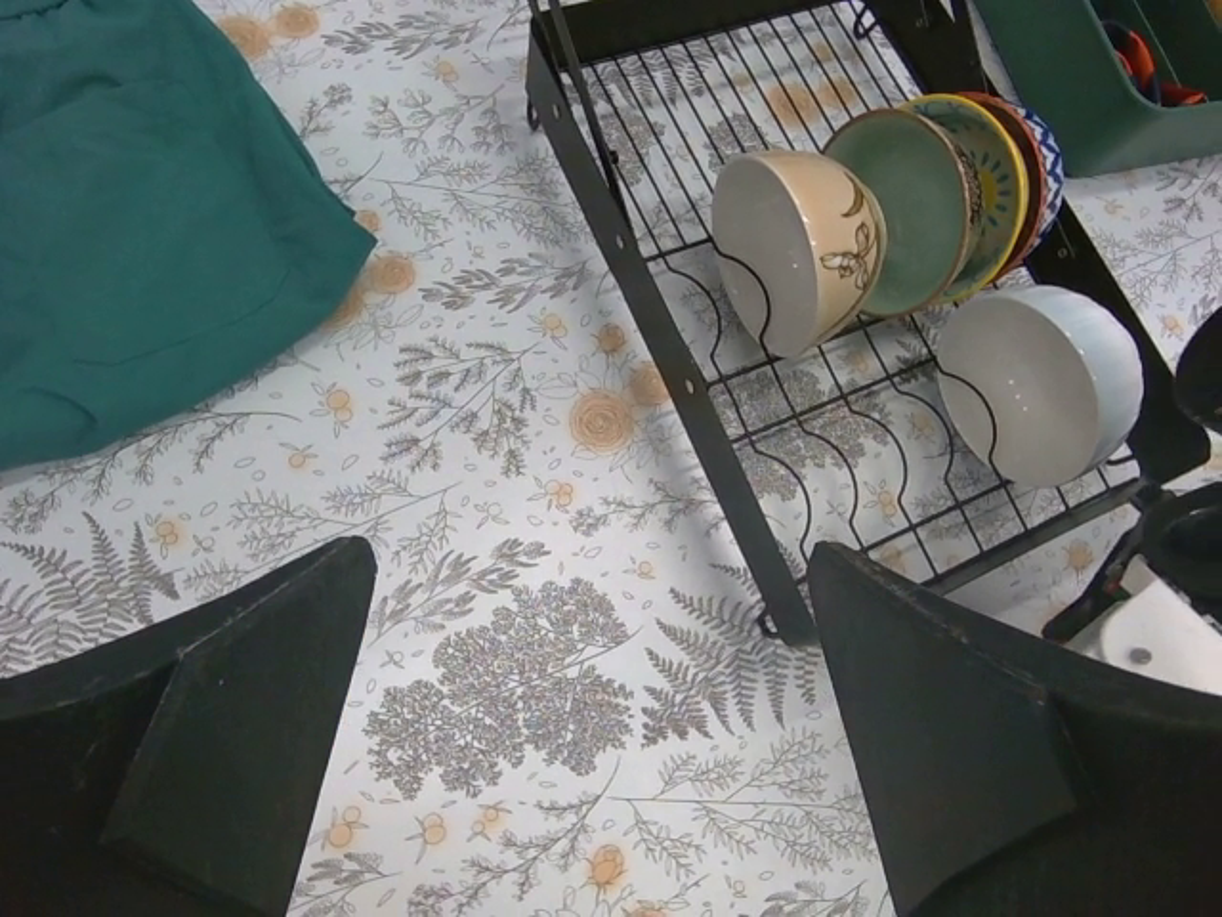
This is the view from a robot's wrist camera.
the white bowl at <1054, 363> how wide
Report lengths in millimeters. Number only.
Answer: 115
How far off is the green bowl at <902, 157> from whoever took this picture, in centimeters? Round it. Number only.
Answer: 42
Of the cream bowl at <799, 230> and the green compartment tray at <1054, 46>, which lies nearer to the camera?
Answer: cream bowl
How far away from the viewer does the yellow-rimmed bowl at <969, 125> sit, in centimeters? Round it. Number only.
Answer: 42
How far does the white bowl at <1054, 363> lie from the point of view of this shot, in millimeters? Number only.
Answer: 391
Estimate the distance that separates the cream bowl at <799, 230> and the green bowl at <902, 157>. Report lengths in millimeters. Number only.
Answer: 98
